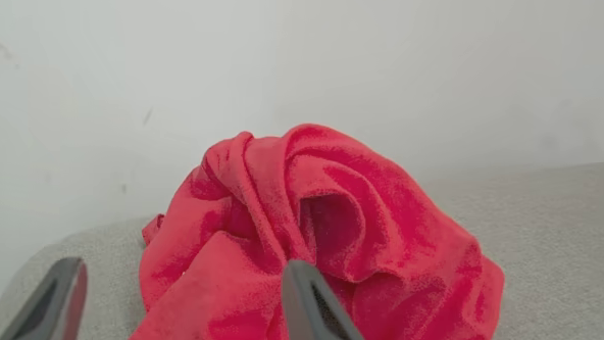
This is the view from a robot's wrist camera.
**Report the depth value at pixel (193, 219).**
9.8 in

**Report the depth value at pixel (428, 111).**
31.3 in

**Report the depth value at pixel (472, 142).**
34.2 in

**Report the depth value at pixel (573, 58).**
35.3 in

**Report the depth value at pixel (314, 336).**
3.3 in

**Report the depth value at pixel (72, 165).**
21.9 in

**Estimate the camera's range to pixel (86, 77).**
20.9 in

